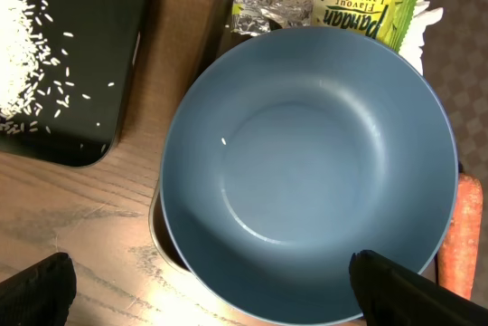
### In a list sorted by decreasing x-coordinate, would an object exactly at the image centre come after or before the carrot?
after

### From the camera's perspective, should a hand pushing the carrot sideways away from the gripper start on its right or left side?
left

